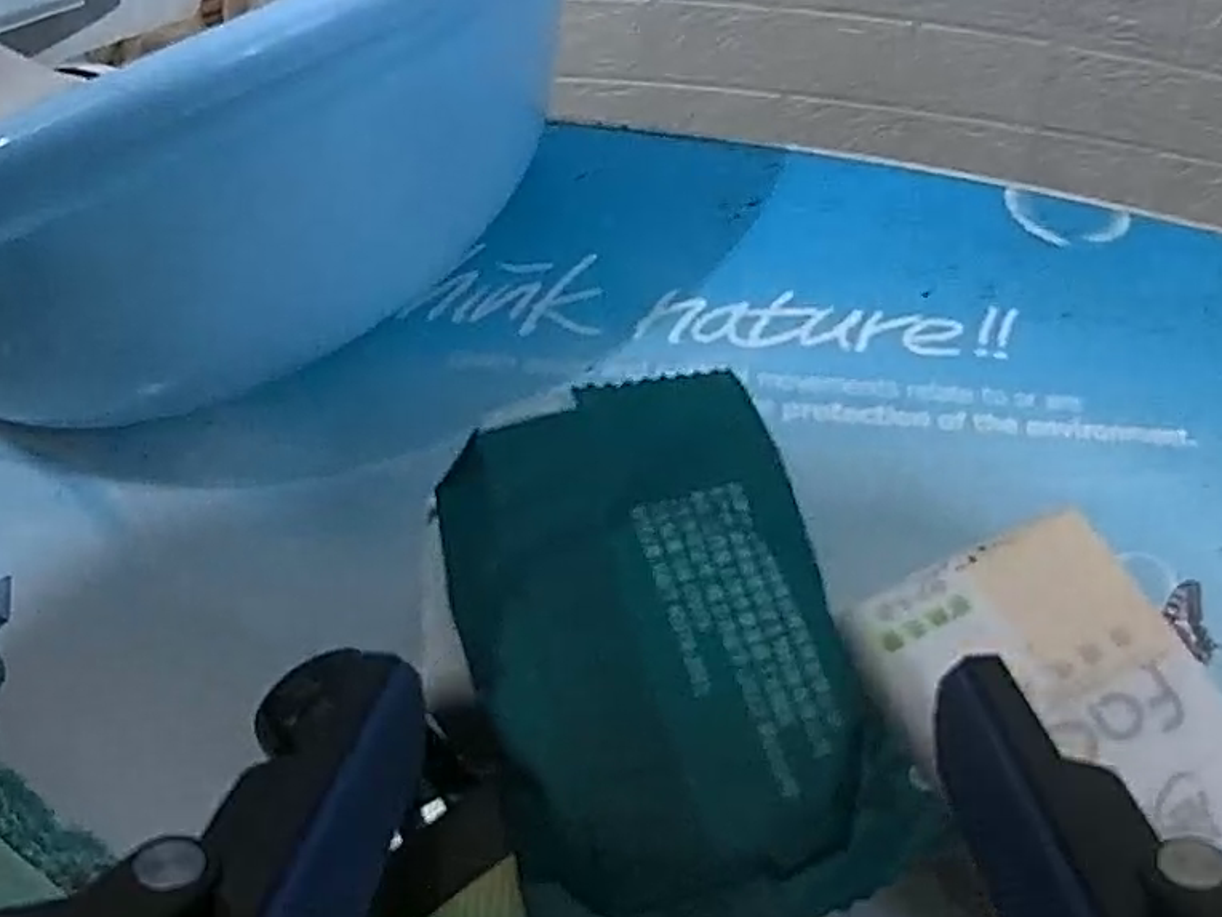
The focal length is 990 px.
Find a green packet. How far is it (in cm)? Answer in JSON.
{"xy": [712, 786], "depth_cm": 10.7}
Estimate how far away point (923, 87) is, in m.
0.691
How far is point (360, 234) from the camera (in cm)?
17.3
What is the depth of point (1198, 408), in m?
0.191
